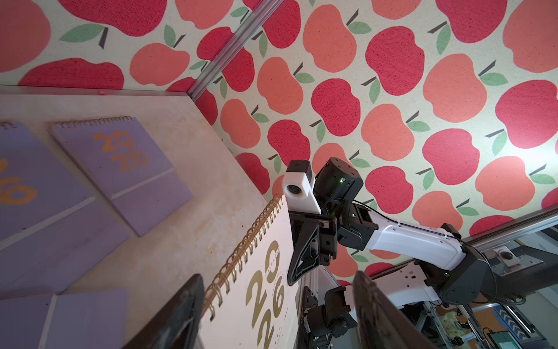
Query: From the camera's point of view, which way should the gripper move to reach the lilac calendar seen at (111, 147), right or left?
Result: left
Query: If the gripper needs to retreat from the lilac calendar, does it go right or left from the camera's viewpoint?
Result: right
